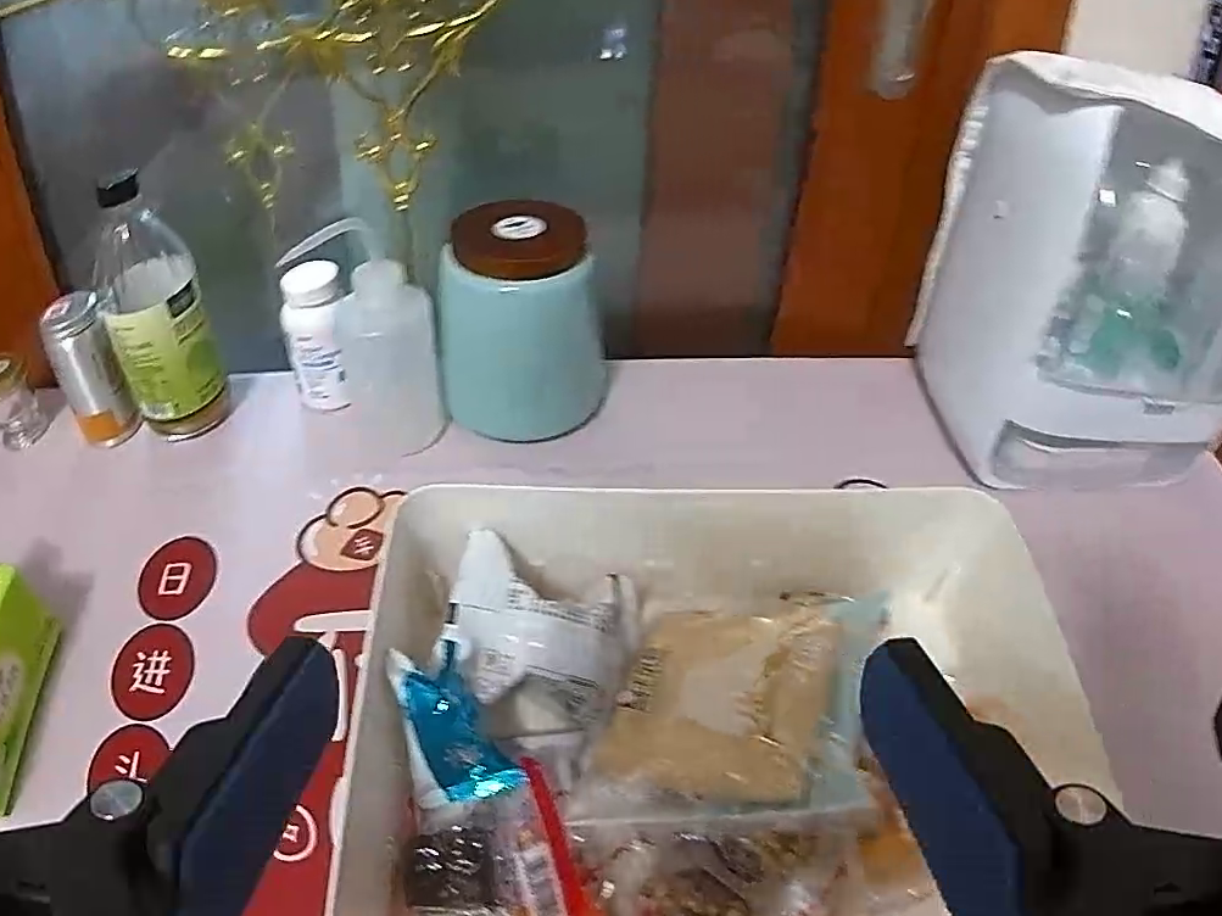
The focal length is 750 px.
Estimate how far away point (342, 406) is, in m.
0.518
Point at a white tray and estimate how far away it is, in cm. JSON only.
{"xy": [719, 510], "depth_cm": 36.6}
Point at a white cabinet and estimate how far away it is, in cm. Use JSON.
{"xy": [1109, 267], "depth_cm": 37.6}
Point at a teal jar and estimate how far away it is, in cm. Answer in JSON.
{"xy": [518, 328], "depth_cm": 44.4}
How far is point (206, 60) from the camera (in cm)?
42.0
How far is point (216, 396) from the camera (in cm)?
49.6
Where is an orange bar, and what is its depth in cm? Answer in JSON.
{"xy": [567, 903], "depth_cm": 26.2}
